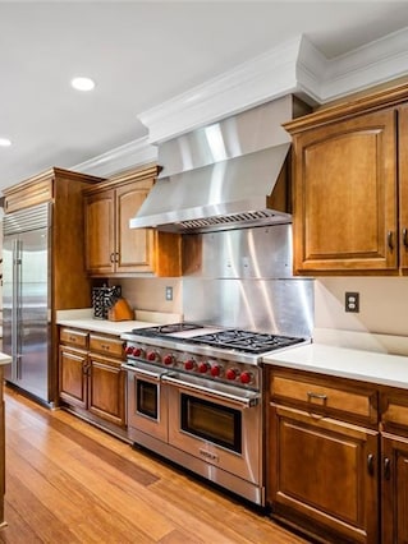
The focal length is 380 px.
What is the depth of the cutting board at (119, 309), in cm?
384.3
